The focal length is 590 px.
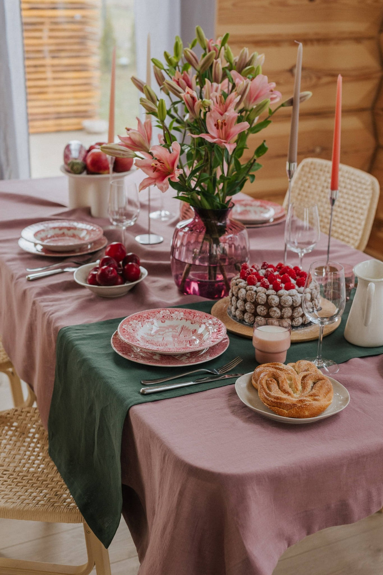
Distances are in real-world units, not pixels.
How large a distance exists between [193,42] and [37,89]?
2.40 m

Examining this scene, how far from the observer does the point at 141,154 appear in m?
1.15

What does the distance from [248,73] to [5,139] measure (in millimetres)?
1868

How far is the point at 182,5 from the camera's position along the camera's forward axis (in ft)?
9.50

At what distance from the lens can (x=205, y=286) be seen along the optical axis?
4.33 feet

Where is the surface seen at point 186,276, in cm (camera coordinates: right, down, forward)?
(-1, -2, 133)

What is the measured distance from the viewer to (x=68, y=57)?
3377 millimetres

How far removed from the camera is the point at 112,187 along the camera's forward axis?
1448 mm

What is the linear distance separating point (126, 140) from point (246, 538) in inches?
29.9

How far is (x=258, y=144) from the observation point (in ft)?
10.7

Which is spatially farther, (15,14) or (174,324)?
(15,14)

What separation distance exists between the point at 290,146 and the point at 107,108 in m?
2.75

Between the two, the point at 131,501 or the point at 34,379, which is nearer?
the point at 131,501

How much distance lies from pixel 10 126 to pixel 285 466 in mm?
2426

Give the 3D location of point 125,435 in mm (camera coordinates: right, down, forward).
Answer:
(-105, 236, 946)

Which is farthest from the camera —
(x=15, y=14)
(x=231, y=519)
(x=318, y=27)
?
(x=318, y=27)

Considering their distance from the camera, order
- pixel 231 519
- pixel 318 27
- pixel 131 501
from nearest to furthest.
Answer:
pixel 231 519, pixel 131 501, pixel 318 27

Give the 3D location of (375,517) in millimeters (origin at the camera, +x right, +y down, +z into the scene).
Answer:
(520, 648, 1679)

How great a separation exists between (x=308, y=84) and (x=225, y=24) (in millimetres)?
628

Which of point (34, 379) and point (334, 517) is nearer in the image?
point (334, 517)

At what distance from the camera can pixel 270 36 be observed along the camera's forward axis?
10.2ft

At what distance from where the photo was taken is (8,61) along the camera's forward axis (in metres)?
2.69

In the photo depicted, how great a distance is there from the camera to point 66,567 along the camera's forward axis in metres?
1.29
